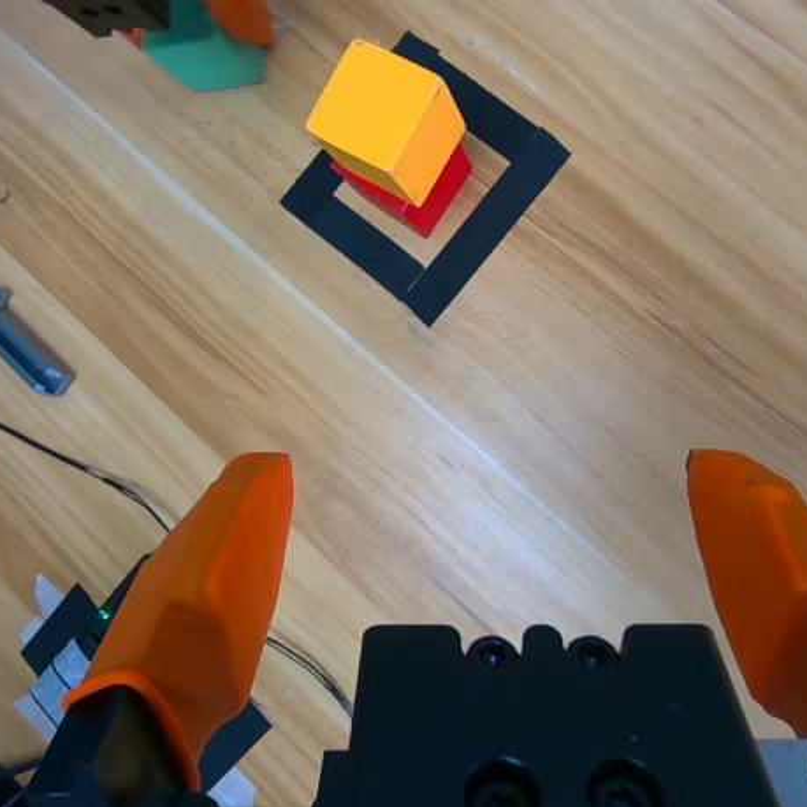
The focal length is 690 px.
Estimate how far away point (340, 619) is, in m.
0.338
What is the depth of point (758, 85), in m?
0.296
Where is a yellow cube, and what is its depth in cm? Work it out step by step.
Pixel: (389, 118)
Opposite edges: (327, 84), (450, 156)
Size in pixels = √((450 - 327)² + (156 - 84)²) = 143 px
True size ≈ 5.3 cm
Distance from the camera = focal length · true size / size in pixels = 690 · 5.3 / 143 = 25.6 cm
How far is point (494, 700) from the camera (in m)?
0.074
